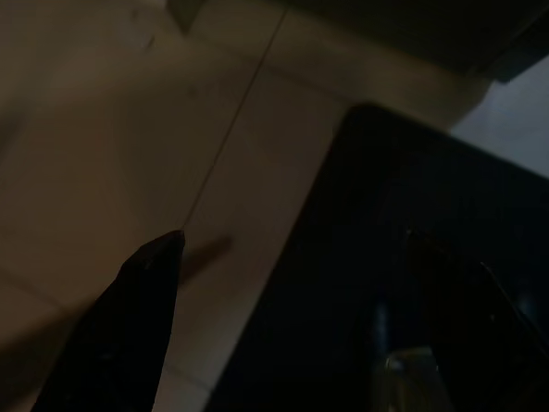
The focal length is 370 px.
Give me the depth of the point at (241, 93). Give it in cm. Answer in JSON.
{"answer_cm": 71.6}

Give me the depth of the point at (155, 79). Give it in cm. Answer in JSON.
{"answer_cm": 76.2}

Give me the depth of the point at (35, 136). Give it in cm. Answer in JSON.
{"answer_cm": 82.9}

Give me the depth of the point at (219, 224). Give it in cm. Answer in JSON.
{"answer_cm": 69.2}

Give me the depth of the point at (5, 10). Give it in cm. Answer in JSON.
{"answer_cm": 83.5}

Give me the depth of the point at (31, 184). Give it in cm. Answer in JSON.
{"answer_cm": 82.7}

